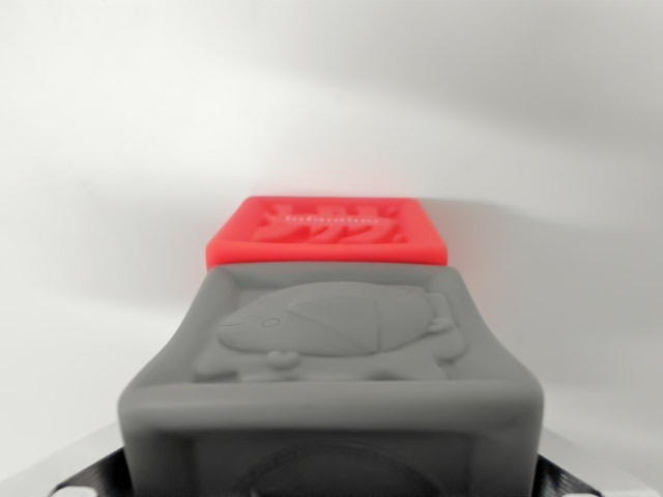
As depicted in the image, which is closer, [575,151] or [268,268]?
[268,268]

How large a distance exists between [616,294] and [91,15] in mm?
185

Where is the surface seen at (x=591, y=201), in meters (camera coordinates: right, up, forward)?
(0.079, 0.015, 0.166)

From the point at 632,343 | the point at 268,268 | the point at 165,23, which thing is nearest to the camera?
the point at 268,268

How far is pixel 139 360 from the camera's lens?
0.18 meters

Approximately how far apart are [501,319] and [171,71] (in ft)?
0.43

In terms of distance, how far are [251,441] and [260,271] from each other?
1.57 inches

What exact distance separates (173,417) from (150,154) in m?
0.11

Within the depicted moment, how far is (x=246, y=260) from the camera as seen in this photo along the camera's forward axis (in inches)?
4.65

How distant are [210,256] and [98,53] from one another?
0.274 feet

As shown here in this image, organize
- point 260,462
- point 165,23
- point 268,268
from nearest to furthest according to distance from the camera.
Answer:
point 260,462 < point 268,268 < point 165,23

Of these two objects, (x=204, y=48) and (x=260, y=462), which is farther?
(x=204, y=48)

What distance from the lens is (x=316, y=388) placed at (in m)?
0.07

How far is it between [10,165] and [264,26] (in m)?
0.09

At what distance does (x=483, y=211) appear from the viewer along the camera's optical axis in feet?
0.55

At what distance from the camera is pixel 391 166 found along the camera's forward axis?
0.16 meters

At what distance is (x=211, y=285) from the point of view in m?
0.10

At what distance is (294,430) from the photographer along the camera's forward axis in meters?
0.07

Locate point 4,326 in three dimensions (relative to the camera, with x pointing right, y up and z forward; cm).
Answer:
(-11.6, -2.6, 18.2)

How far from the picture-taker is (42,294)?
7.04 inches

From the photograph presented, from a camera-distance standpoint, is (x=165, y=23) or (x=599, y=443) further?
(x=599, y=443)

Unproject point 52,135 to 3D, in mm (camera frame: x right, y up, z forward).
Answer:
(-90, 36, 164)

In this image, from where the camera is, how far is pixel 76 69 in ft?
0.52
